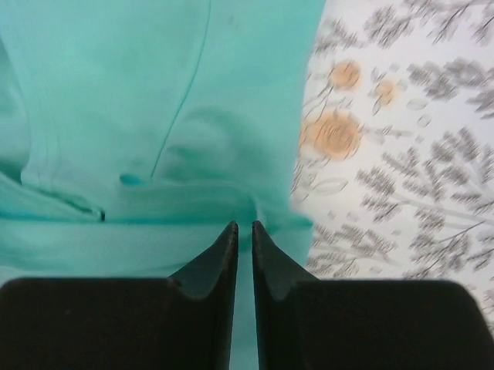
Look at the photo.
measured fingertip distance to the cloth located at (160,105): 102mm.
